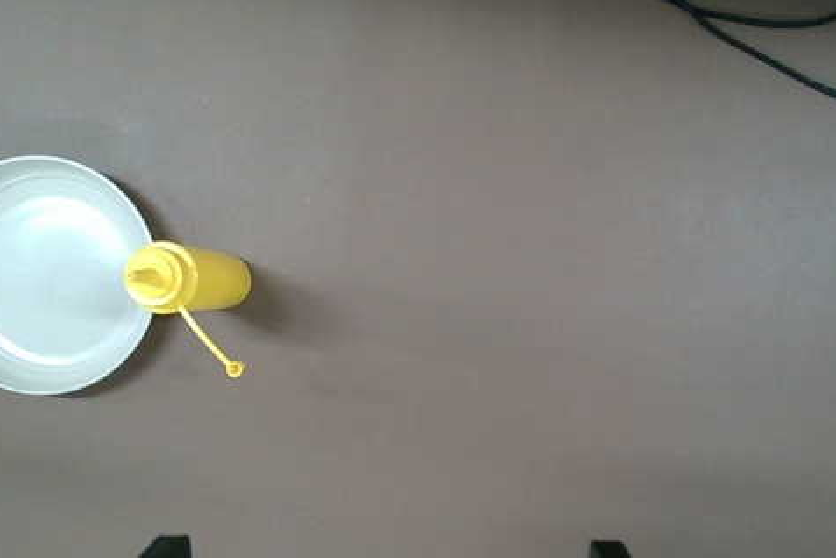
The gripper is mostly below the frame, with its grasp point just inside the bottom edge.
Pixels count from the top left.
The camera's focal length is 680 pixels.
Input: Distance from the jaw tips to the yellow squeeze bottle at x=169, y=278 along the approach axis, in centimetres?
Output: About 27.3 cm
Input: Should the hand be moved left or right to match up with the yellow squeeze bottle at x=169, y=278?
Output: Left
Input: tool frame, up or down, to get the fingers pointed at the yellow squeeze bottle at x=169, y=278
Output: Up
